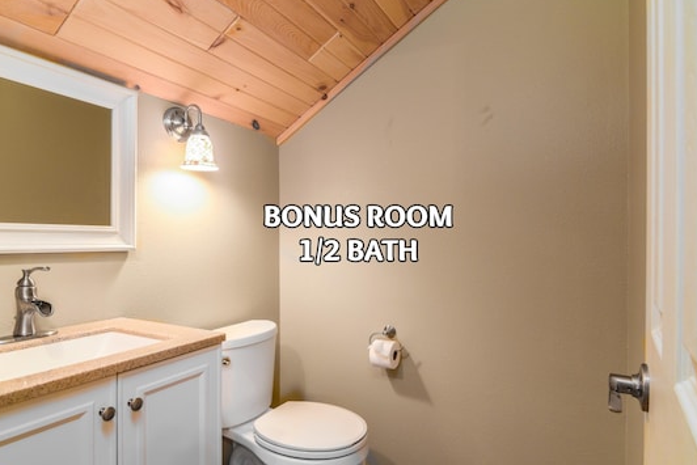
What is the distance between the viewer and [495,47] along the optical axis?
5.57 ft

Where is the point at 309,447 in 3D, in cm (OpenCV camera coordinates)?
(-14, 78, 141)

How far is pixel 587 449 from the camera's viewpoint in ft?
4.86

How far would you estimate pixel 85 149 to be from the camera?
55.2 inches

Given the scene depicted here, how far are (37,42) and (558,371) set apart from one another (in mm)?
2150

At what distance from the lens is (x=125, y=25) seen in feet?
4.22

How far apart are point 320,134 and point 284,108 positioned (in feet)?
0.73

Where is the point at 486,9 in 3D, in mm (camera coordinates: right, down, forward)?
(604, -971, 1720)

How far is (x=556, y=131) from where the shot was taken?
1.57 m

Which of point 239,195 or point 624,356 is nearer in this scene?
point 624,356

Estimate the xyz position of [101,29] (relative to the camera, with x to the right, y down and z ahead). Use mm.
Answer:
(-778, -639, 1266)

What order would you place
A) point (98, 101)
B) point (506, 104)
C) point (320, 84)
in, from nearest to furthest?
point (98, 101), point (506, 104), point (320, 84)

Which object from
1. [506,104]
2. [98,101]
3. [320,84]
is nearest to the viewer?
[98,101]

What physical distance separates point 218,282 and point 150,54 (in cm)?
99

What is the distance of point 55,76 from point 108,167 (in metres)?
0.32

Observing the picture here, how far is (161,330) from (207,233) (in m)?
0.60

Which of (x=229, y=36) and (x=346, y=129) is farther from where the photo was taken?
(x=346, y=129)

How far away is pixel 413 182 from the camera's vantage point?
1.87 metres

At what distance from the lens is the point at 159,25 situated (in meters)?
1.33

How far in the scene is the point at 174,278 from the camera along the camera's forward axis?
1.68m

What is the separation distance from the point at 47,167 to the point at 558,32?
6.37 ft

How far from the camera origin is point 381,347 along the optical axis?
1.80 m

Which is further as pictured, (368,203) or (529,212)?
(368,203)
